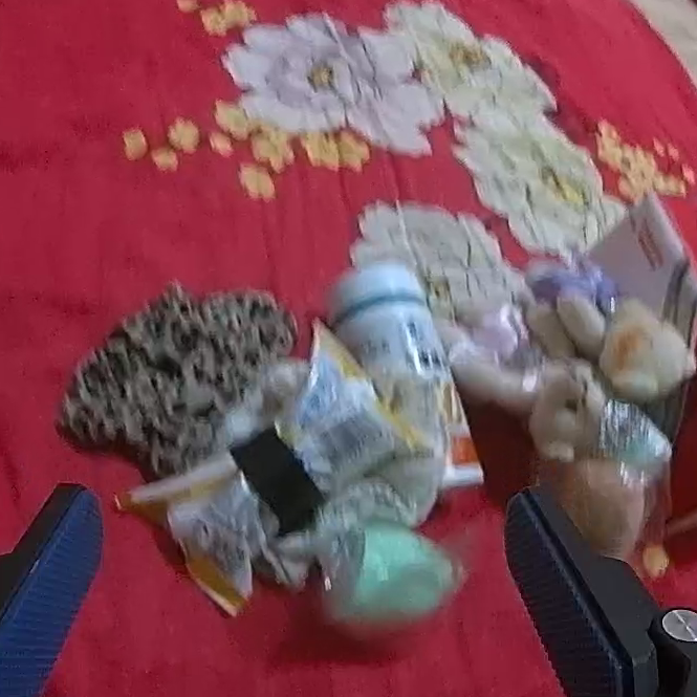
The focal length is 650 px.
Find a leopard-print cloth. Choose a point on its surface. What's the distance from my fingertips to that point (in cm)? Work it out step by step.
Where the fingertips would meet: at (309, 490), depth ≈ 13.1 cm
Leopard-print cloth: at (176, 380), depth ≈ 26.4 cm
Ahead = object depth − fingertip depth = 26.4 − 13.1 = 13.3 cm
Right of the fingertips ≈ -5.5 cm
Down from the fingertips ≈ -1.0 cm
Distance = √(ahead² + right² + down²) = √(13.3² + (-5.5)² + (-1.0)²) = 14.4 cm
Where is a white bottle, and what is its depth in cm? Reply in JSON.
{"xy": [391, 318], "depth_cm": 28.8}
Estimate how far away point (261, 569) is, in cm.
24.6
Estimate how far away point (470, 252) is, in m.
0.372
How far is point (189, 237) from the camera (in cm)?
32.9
